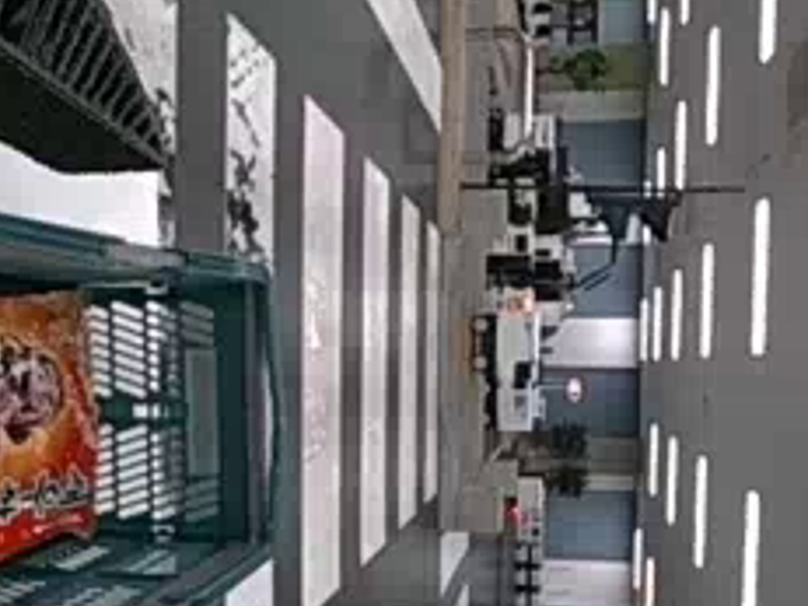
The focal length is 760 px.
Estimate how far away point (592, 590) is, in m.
14.768
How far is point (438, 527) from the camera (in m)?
6.702
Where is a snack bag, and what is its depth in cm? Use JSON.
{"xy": [19, 387], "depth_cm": 43.5}
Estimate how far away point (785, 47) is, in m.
5.811
